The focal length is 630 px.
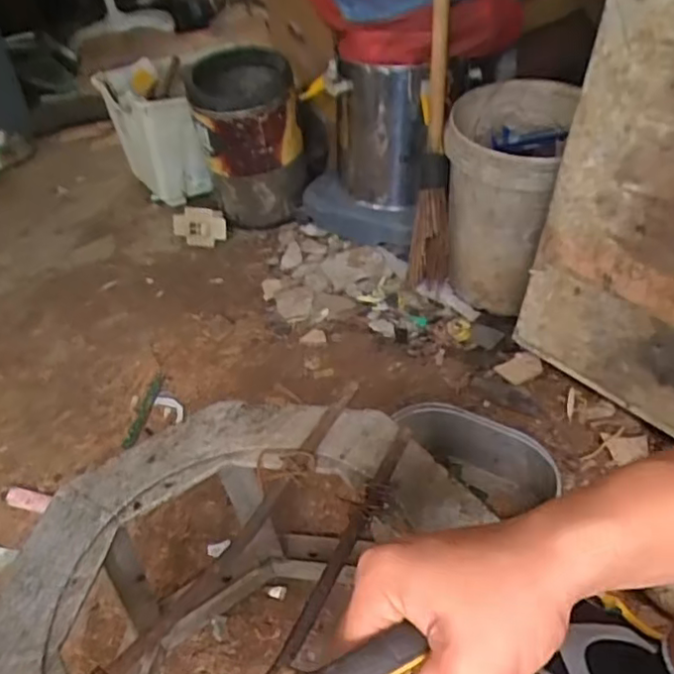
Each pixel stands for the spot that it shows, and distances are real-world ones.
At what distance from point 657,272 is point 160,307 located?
0.970 metres

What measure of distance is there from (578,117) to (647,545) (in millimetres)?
848

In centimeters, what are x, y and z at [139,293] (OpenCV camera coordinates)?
(-45.1, -9.8, 143.3)

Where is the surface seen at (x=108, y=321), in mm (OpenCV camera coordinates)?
(-490, -33, 1348)

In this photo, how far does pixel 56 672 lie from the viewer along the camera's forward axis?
1.477 ft

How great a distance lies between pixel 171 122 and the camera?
1590 mm

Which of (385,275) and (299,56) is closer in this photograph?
(385,275)

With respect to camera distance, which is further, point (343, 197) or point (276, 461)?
point (343, 197)

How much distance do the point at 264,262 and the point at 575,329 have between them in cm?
78.7

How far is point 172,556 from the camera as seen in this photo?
3.016 feet

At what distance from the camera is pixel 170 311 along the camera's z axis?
1.368 m

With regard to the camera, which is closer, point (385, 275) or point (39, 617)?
point (39, 617)

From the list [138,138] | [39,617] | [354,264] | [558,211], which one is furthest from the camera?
[138,138]

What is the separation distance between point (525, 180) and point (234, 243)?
0.823 meters

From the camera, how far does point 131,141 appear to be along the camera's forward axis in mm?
1783

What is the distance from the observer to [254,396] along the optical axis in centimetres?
116.9

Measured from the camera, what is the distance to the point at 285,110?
1.487 metres

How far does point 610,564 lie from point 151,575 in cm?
78.1

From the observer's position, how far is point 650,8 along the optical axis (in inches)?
32.86

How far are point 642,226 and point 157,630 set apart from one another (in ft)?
2.610

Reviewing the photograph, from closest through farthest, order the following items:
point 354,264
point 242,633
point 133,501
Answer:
point 133,501 < point 242,633 < point 354,264

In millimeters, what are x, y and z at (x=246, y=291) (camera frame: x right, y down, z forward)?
(-210, -104, 1454)

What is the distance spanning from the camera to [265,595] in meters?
0.851
